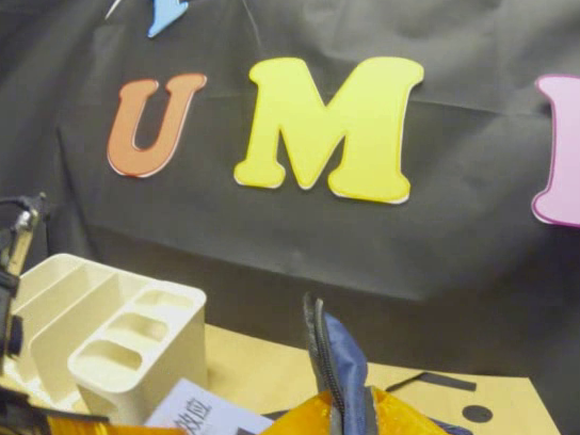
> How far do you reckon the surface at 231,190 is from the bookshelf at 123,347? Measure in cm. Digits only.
42.7
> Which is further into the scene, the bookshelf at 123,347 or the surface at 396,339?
surface at 396,339
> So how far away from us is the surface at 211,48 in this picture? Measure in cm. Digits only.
73.6
